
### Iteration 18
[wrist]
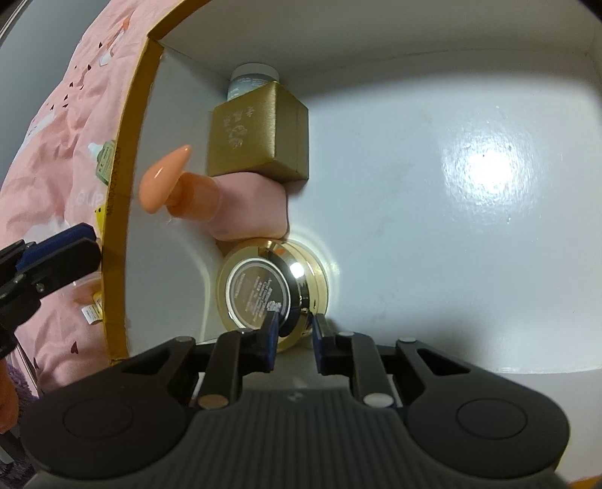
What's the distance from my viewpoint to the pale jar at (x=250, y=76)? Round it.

18 centimetres.

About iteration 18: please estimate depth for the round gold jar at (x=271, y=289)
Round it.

15 centimetres.


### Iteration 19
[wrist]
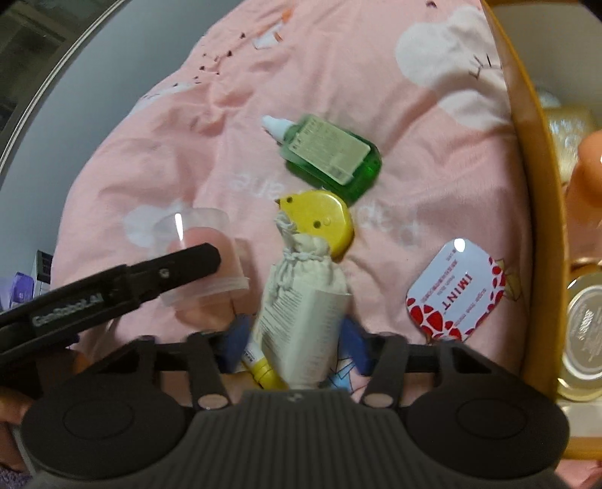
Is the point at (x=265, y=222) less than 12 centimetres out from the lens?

No.

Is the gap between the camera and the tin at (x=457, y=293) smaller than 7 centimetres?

No.

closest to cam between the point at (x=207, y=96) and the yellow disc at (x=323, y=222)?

The yellow disc at (x=323, y=222).


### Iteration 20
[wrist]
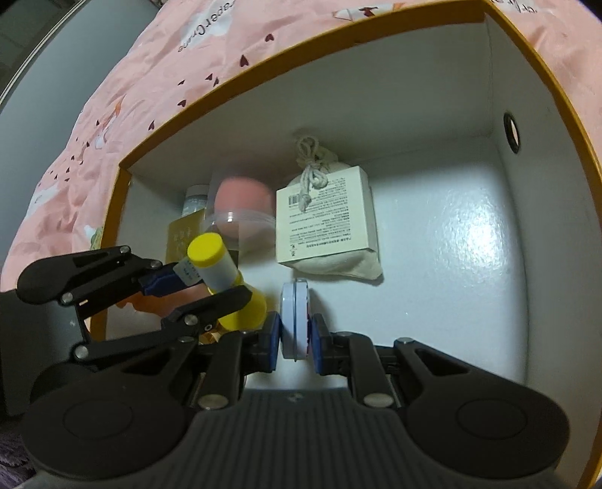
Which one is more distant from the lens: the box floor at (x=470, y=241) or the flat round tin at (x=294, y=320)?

The box floor.

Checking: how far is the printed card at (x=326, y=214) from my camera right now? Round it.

19 centimetres.

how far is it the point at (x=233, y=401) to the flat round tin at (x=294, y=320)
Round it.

8 centimetres.


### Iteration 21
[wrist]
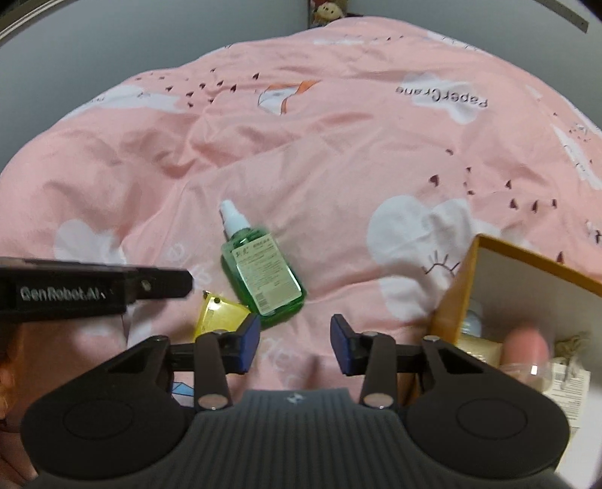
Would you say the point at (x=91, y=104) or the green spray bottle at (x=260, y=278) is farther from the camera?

The point at (x=91, y=104).

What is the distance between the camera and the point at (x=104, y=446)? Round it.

3 centimetres.

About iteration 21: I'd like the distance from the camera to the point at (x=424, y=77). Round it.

42 centimetres.

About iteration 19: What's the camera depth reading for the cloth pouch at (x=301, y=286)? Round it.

14 centimetres.


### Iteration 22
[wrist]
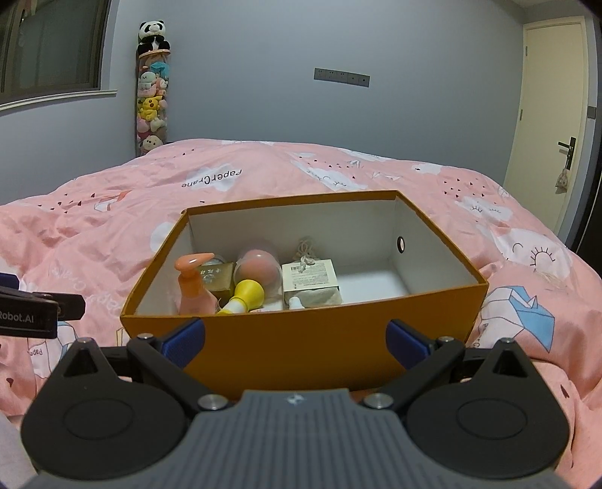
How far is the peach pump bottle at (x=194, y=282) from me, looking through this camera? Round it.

28 centimetres.

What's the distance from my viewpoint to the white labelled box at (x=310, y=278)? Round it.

36 centimetres.

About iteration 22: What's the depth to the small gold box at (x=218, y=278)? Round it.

35 centimetres.

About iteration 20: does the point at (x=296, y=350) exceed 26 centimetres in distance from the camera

No.

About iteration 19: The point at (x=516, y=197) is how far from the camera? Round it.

13 centimetres.

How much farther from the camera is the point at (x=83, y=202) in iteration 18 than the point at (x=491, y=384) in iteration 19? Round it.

22 centimetres.

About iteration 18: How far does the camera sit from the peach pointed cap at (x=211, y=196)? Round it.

15 centimetres.

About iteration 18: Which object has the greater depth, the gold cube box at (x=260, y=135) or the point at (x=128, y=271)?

The gold cube box at (x=260, y=135).

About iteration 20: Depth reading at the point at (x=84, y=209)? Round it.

36 centimetres.

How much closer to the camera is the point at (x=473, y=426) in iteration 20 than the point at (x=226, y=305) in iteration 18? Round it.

12 centimetres.

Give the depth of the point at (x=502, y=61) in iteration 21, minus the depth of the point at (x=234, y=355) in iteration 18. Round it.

60 centimetres.

